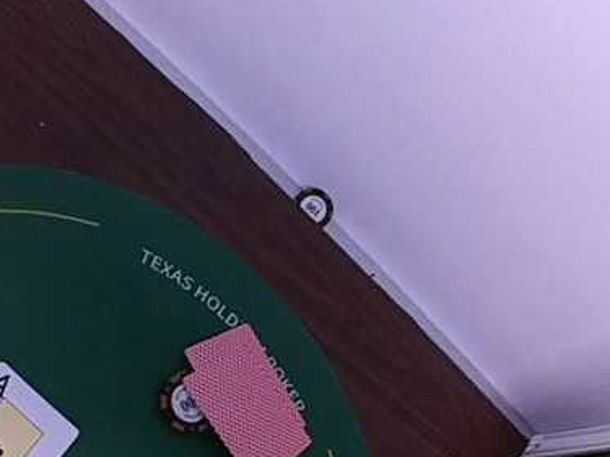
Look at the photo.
is the camera less than 8.3 inches away from the spot at (x=85, y=54)
Options: No | Yes
No
What's the as-the-crow-flies distance from the spot at (x=461, y=130) to the spot at (x=583, y=225)?
Options: 1 inch | 10 inches | 5 inches | 3 inches
5 inches
Quick one: depth of the spot at (x=173, y=191)?
Options: 73 inches | 16 inches | 27 inches | 45 inches
16 inches
distance from camera to the spot at (x=461, y=130)?
Options: 17 inches | 11 inches
17 inches
If you measured straight from the spot at (x=487, y=431) to the spot at (x=205, y=438) with a ruler, what would you get?
Options: 13 inches | 9 inches
13 inches
Compute the depth of the spot at (x=379, y=186) in camera coordinates.
Options: 20 inches | 5 inches | 9 inches
20 inches
How far off is the spot at (x=583, y=225) from whoever took this picture?
Options: 8 inches | 17 inches
17 inches
Can you tell me whether the spot at (x=487, y=431) or the spot at (x=205, y=438) is closer to the camera?
Options: the spot at (x=487, y=431) | the spot at (x=205, y=438)
the spot at (x=205, y=438)
